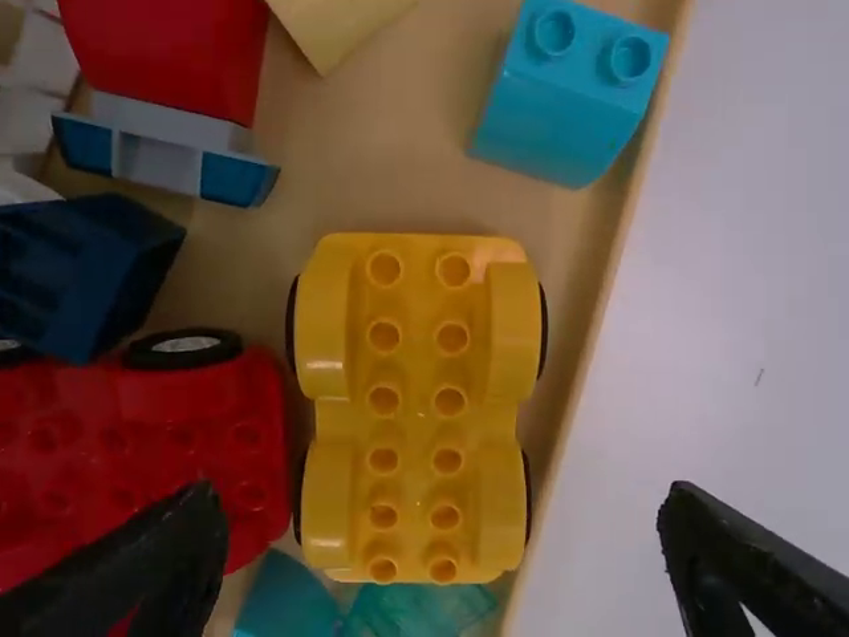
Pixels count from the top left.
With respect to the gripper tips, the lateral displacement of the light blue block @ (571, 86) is 2.8 cm right.
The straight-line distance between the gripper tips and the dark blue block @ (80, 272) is 9.0 cm.
